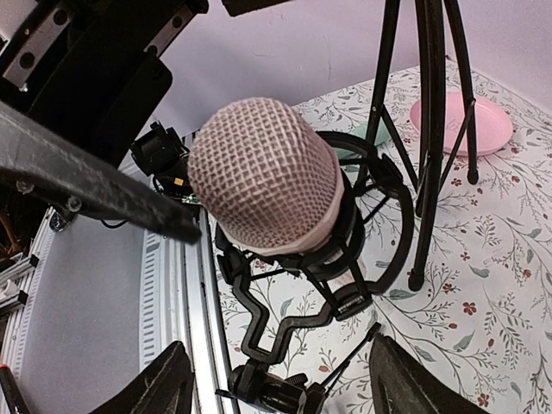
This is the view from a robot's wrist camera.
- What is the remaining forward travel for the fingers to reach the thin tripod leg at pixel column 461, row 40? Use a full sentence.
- For the fingertips to be even with the thin tripod leg at pixel column 461, row 40, the arm must advance 7.5 in.
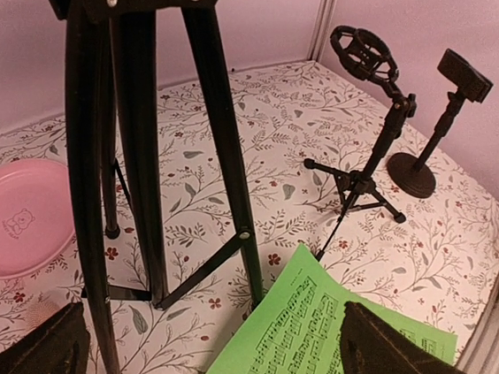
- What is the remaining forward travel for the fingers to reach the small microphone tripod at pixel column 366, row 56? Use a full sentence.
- For the fingertips to be even with the small microphone tripod at pixel column 366, row 56, the arm must advance 10.3 in.
